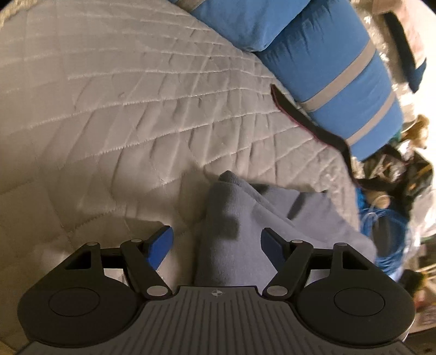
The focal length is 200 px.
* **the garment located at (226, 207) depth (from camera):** 17 cm
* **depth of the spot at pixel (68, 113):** 13 cm
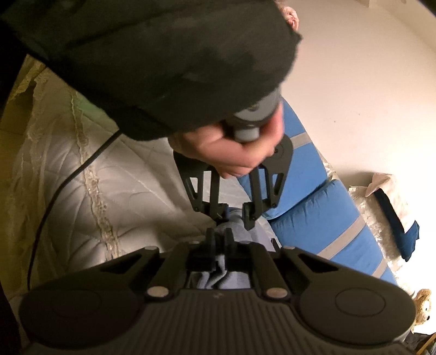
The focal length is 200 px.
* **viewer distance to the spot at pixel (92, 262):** 14 cm
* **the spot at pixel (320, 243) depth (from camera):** 57 cm
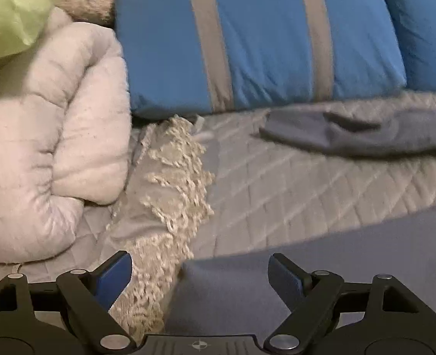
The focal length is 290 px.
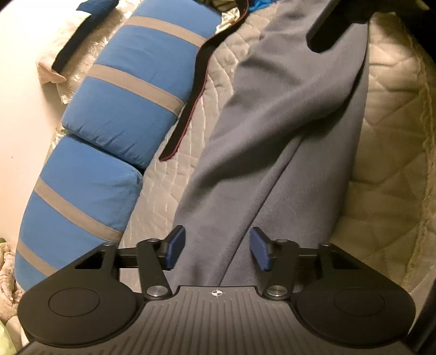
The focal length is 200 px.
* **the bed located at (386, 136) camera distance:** 11 cm
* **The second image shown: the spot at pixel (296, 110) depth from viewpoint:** 102 cm
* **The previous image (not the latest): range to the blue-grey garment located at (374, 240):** 27 cm
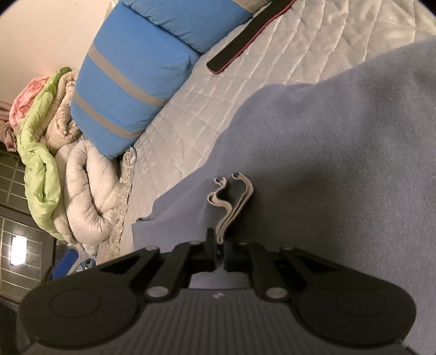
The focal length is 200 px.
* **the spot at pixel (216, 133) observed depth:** 29 cm
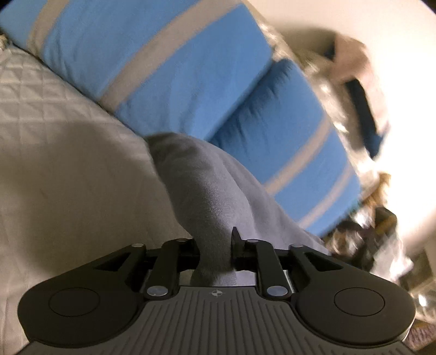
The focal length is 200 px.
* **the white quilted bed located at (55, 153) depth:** 21 cm
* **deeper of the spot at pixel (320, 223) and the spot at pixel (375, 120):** The spot at pixel (320, 223)
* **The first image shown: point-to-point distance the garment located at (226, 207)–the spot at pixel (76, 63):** 21 cm
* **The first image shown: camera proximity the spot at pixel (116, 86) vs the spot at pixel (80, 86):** The spot at pixel (80, 86)
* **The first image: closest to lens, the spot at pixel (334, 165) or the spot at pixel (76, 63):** The spot at pixel (76, 63)
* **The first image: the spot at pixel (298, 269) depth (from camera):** 7 cm
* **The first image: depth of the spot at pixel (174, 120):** 20 cm
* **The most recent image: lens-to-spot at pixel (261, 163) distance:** 43 cm
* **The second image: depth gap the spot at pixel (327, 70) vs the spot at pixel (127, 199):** 75 cm
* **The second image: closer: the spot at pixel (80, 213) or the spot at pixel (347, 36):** The spot at pixel (80, 213)
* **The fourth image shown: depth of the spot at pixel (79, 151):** 47 cm
